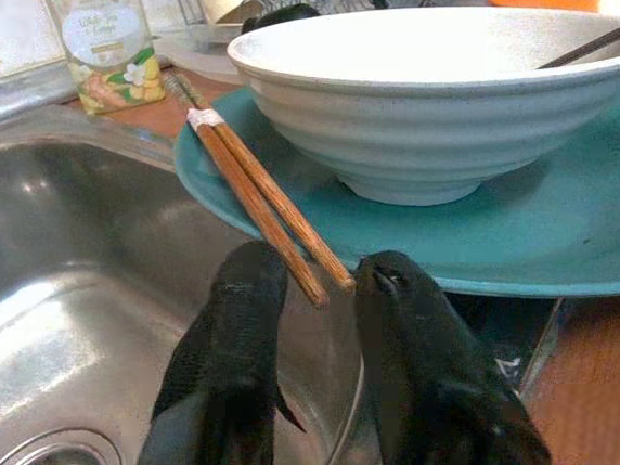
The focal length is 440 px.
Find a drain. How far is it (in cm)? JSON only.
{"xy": [78, 457], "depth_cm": 30.2}
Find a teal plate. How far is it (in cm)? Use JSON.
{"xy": [539, 232], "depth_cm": 16.6}
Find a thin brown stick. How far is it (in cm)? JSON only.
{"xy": [279, 199], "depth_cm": 13.7}
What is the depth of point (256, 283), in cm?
7.9
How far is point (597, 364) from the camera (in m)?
0.133
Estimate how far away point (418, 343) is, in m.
0.067
